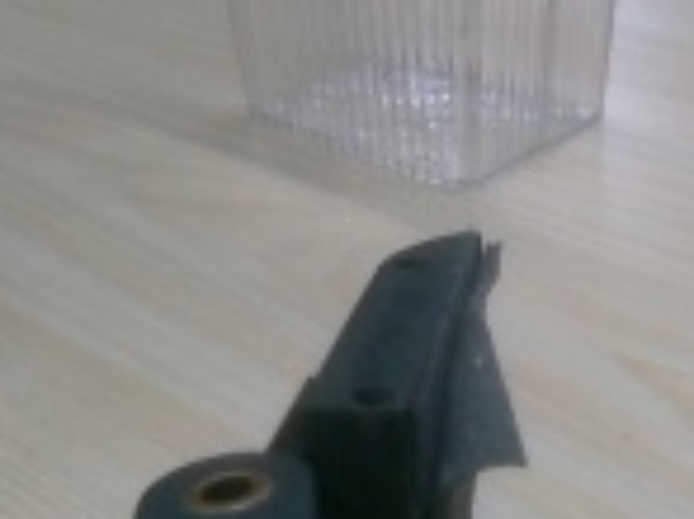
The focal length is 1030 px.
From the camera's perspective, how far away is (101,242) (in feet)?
0.974

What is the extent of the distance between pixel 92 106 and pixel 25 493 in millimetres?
192

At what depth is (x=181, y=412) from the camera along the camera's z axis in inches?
9.12

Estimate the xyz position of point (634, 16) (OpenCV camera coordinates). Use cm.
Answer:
(12.8, -11.0, 44.5)

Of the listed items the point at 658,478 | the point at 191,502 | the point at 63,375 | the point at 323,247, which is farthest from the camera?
the point at 323,247

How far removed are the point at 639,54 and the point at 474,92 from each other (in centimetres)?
14.2

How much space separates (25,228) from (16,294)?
0.034m

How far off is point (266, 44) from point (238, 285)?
102mm

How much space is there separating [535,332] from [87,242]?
126 millimetres

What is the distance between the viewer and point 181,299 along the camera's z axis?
0.269m

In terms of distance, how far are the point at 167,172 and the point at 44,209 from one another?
3.7cm

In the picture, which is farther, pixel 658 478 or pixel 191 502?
pixel 658 478

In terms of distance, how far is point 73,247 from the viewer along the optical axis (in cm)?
29.6

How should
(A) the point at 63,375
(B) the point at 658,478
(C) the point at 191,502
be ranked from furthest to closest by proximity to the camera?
(A) the point at 63,375, (B) the point at 658,478, (C) the point at 191,502

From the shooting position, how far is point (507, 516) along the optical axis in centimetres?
19.4

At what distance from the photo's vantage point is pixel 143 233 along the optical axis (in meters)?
0.300

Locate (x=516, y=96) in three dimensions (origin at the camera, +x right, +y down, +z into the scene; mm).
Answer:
(52, -50, 310)

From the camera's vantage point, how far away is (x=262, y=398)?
0.233 meters

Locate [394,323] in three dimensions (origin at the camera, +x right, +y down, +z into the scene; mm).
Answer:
(4, 5, 85)

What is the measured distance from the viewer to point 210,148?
0.346 metres

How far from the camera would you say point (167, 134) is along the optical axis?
35.5 centimetres

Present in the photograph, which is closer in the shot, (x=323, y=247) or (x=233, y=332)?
(x=233, y=332)
